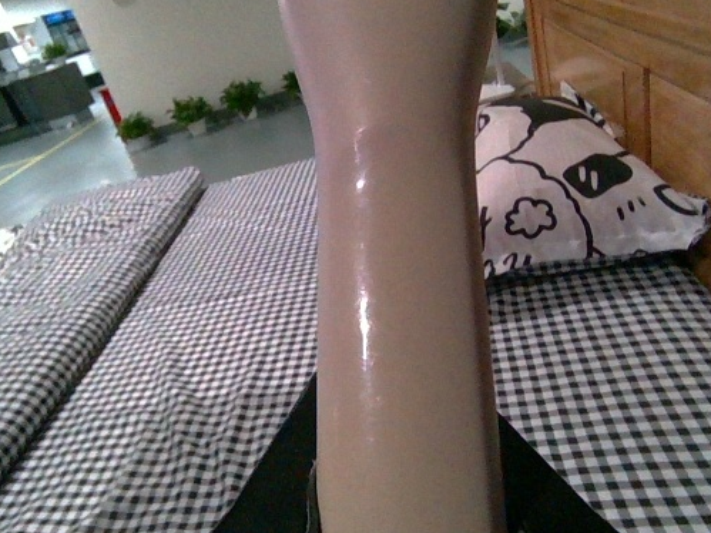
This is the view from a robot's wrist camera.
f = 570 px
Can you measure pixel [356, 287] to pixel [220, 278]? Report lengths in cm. 114.3 centimetres
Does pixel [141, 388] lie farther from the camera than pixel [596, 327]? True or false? True
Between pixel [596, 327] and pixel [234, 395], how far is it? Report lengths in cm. 51.2 centimetres
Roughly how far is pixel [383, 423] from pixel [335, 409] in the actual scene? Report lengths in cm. 0.7 centimetres
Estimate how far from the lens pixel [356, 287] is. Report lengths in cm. 7.5 centimetres
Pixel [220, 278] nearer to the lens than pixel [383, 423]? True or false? False
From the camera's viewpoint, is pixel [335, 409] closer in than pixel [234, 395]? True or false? True
